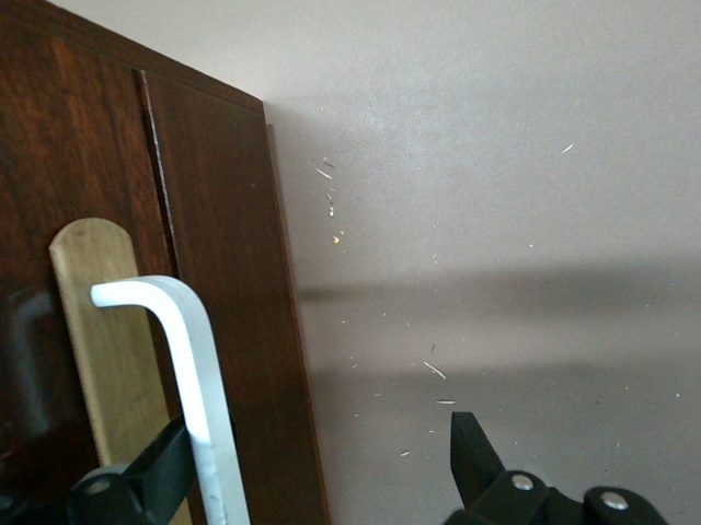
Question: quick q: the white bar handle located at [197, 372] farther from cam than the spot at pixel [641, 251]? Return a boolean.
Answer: false

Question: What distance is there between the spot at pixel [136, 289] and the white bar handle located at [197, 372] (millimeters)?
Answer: around 32 millimeters

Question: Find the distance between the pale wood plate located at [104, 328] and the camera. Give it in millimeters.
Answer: around 135 millimeters

